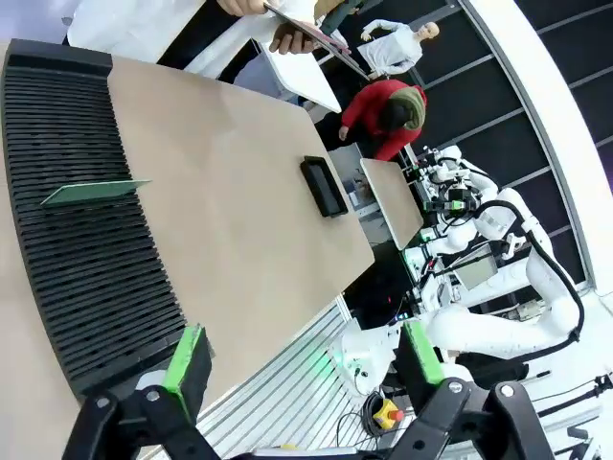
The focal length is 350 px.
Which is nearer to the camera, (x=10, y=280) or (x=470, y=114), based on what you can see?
(x=10, y=280)

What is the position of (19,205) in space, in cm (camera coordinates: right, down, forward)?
(-30.4, -3.2, 27.9)

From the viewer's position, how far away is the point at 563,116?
3.421 meters

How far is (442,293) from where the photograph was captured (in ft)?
7.934

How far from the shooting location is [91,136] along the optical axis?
1.282 feet

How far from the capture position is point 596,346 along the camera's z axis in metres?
2.704

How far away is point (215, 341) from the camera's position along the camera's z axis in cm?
47.9

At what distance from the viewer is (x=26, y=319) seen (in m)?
0.253

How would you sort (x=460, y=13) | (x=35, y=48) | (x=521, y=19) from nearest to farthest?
(x=35, y=48)
(x=521, y=19)
(x=460, y=13)

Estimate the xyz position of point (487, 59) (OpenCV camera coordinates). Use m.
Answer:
(2.513, -2.432, 3.931)

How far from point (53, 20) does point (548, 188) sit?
203.59 inches

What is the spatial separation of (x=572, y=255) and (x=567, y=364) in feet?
5.927

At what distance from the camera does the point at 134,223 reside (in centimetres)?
41.1

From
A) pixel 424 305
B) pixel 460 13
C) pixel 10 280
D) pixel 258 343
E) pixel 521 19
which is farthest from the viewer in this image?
pixel 460 13

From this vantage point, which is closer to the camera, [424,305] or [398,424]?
[398,424]

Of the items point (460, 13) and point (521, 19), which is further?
point (460, 13)

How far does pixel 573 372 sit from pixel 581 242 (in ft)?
6.444

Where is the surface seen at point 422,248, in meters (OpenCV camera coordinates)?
(0.731, 0.083, 2.087)

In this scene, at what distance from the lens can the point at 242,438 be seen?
24.02 inches

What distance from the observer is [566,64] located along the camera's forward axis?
3377 mm

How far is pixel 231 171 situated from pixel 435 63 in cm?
470.5

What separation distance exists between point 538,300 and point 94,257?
5314 mm

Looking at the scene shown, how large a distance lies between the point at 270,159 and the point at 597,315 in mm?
4604
